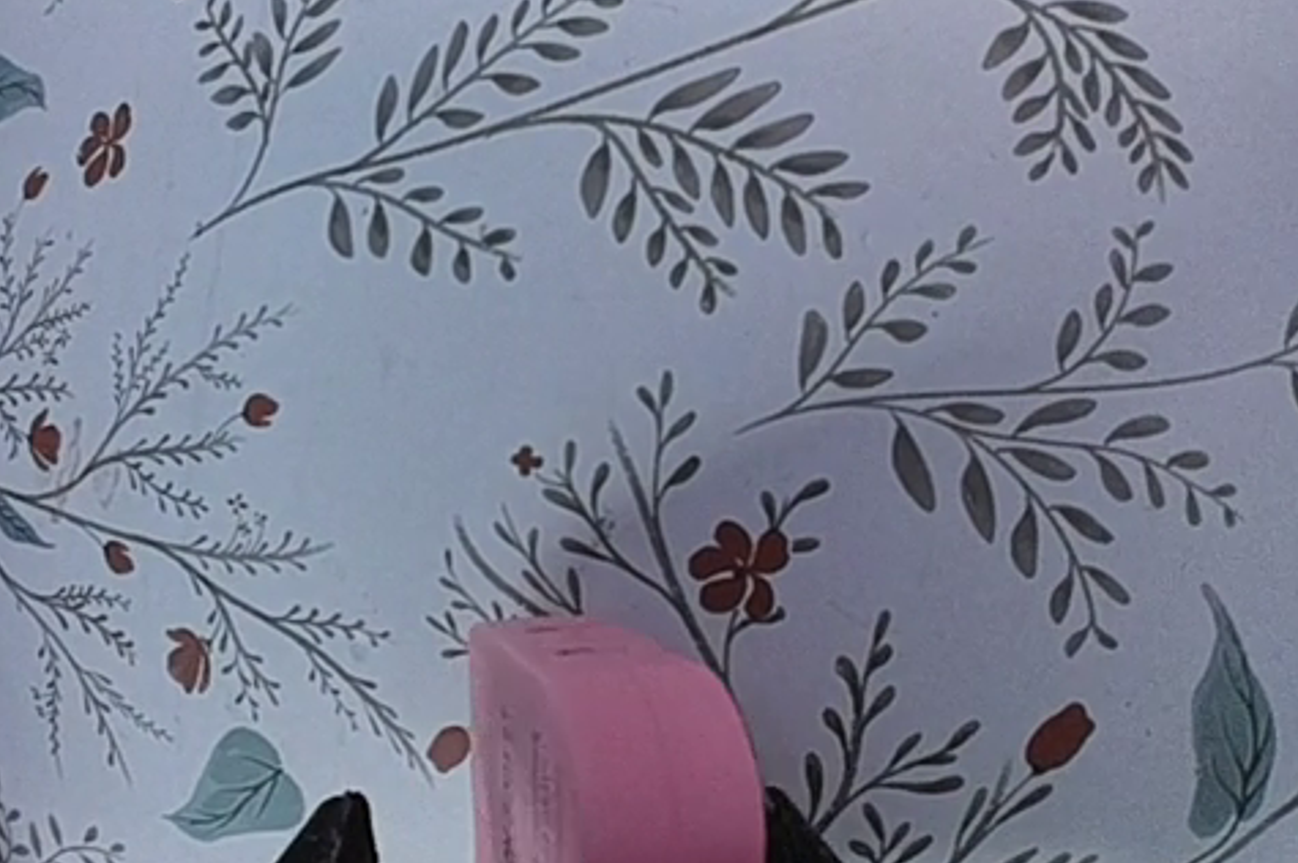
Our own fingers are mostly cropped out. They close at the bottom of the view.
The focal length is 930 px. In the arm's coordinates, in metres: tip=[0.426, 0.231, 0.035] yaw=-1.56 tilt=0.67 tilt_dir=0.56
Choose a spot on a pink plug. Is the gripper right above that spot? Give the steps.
Pink plug: at (605, 790)
Going straight down, the gripper lands at: (552, 837)
Gap right in the picture ~ 0.012 m
Gap up in the picture ~ 0.013 m
Picture right, in the arm's axes = (cos(yaw), sin(yaw)) = (cos(-1.56), sin(-1.56)) = (0.011, -1.000)
Picture up, in the arm's axes = (-sin(yaw), cos(yaw)) = (1.000, 0.011)
Move = gap right * picture right + gap up * picture up = 0.012 * (0.011, -1.000) + 0.013 * (1.000, 0.011) = (0.013, -0.012) m
Goal = tip + move = (0.426, 0.231) + (0.013, -0.012) = (0.439, 0.219) m
Distance to move = sqrt(0.013**2 + (-0.012)**2) = 0.018 m
Lined up (within 0.02 m)? 0.018 < 0.02, so yes
